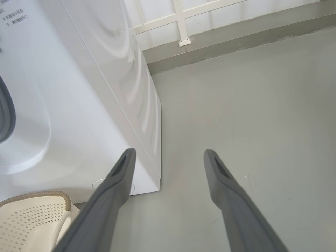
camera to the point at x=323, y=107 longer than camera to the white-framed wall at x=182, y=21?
No.

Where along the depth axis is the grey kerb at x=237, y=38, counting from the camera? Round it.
About 82 centimeters.

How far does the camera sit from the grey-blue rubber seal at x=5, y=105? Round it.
About 26 centimeters.

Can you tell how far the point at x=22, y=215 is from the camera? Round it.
About 44 centimeters.

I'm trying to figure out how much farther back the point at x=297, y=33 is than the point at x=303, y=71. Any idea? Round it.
About 19 centimeters.

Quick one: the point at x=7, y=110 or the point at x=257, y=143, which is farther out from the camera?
The point at x=257, y=143.

